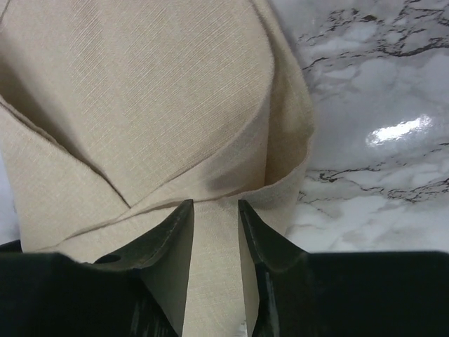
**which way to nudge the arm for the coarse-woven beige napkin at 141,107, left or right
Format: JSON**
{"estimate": "left"}

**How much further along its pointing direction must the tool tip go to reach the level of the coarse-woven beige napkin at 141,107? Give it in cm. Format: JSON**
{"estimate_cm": 6.5}

